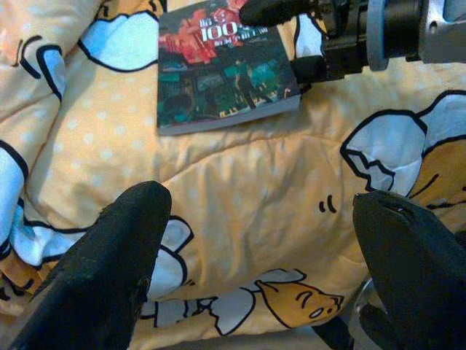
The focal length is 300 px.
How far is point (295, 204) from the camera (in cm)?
33.3
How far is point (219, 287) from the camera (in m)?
0.391
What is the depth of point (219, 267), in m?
0.354
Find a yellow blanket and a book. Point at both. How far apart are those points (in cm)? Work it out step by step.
Yellow blanket: at (259, 255), depth ≈ 36.6 cm
Book: at (226, 73), depth ≈ 31.8 cm
Offset in the image plane ≈ 21.1 cm
Depth offset = 36.6 - 31.8 = 4.8 cm
Total distance = √(offset in the image plane² + depth offset²) = √(21.1² + 4.8²) = 21.6 cm
